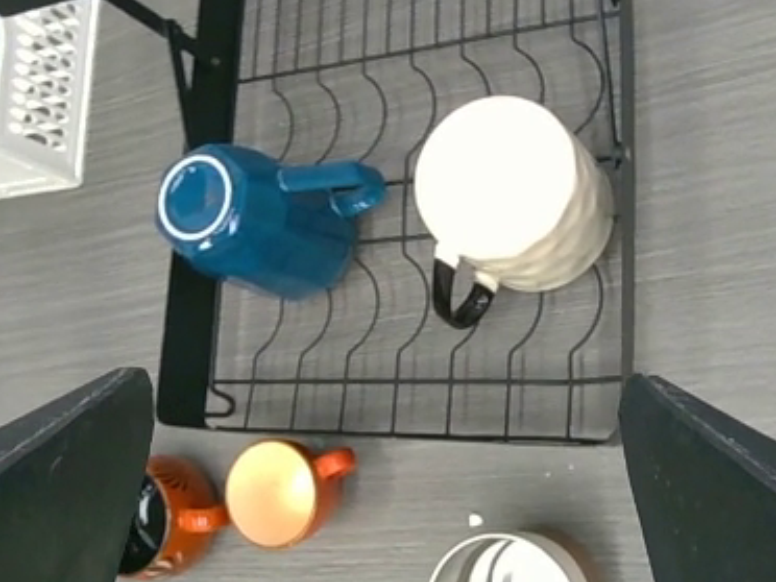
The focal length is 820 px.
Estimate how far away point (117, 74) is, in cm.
67.2
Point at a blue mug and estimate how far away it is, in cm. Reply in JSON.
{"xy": [259, 224], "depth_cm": 44.2}
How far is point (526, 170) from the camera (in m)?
0.390
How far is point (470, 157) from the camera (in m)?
0.404
